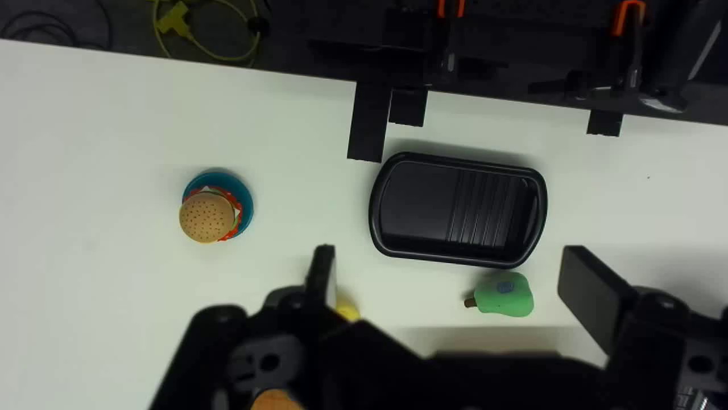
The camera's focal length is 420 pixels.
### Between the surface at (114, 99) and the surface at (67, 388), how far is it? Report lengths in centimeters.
about 46.2 cm

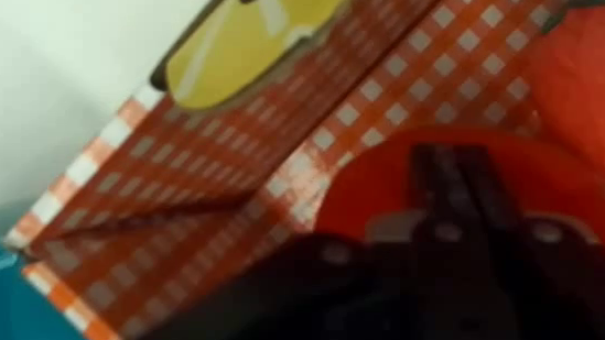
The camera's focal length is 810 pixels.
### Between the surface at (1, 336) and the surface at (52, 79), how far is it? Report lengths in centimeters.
about 8.5 cm

